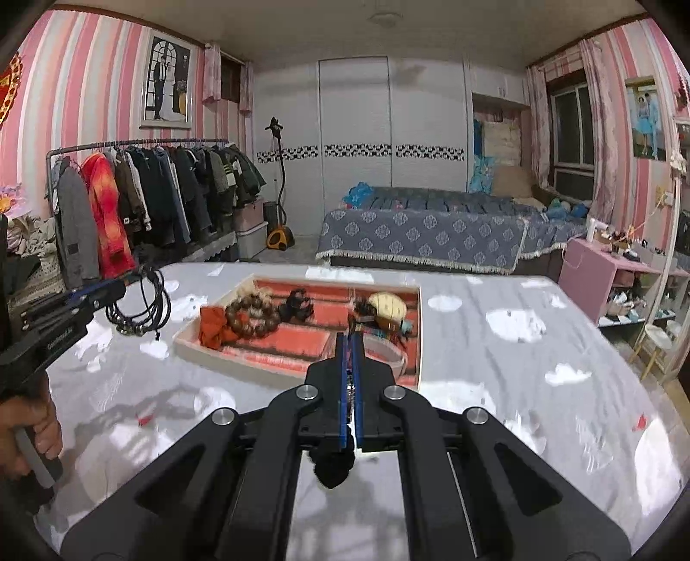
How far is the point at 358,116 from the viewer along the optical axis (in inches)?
118.19

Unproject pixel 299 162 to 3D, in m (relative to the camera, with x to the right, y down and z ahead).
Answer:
(-0.607, -1.530, 3.351)

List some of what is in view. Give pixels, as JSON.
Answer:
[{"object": "tray", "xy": [189, 341]}]

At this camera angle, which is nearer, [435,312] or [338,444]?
[338,444]

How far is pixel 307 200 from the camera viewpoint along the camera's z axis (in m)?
3.53

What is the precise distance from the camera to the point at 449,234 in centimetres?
146.9

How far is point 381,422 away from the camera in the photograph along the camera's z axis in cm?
6.9

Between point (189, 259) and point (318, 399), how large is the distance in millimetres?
2214

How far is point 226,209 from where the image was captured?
7.233 ft

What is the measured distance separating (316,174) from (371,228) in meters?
2.21

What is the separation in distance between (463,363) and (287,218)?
359.3cm

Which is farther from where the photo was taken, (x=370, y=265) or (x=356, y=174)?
(x=356, y=174)

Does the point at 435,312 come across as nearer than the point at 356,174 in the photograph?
Yes

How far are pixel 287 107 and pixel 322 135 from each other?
0.66 meters

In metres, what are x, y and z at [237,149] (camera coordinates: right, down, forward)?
(-1.100, -1.292, 2.370)

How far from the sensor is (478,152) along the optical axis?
295.9 centimetres

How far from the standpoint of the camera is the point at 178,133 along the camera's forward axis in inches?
76.96

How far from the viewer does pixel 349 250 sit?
5.205 ft
